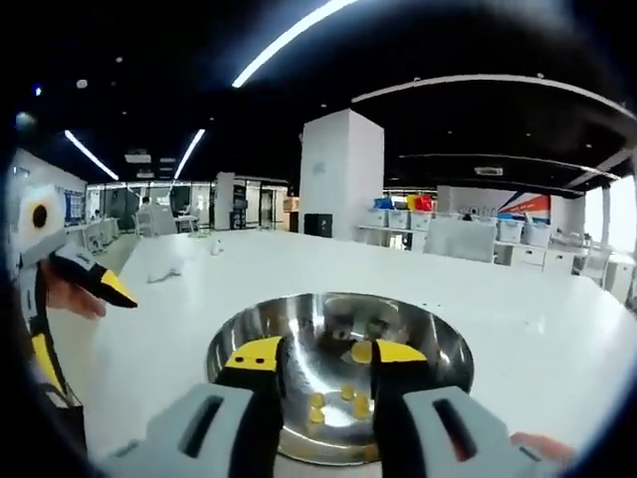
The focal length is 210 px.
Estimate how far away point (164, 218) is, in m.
1.735
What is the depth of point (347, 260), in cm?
79.6
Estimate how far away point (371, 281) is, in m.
0.553
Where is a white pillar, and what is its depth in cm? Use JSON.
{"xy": [343, 144], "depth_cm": 284.6}
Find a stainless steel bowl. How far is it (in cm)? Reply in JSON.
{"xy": [321, 326], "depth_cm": 20.4}
